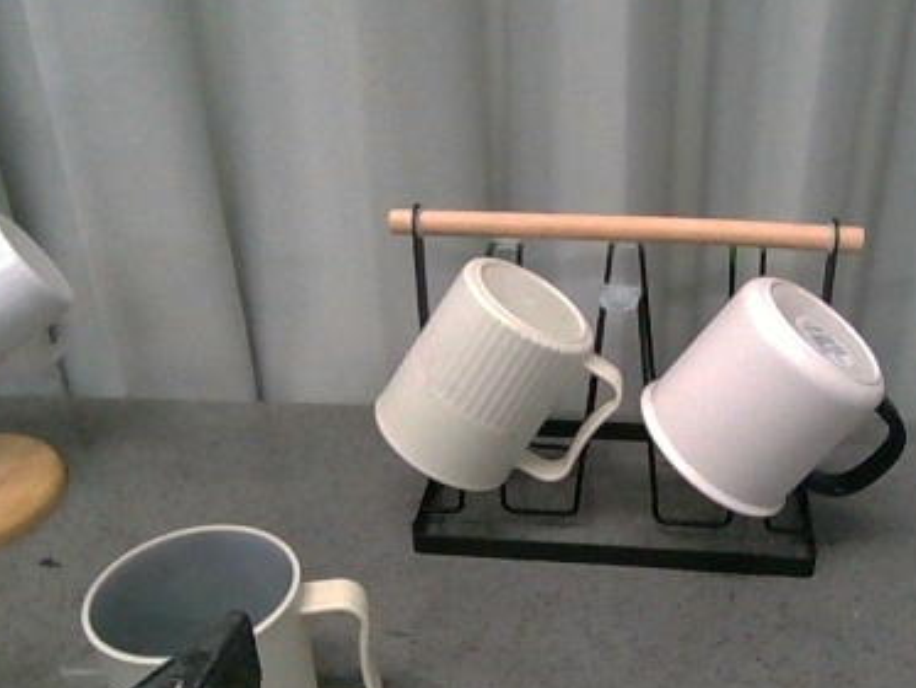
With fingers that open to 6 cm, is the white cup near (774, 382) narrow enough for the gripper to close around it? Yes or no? no
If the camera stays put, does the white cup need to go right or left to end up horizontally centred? left
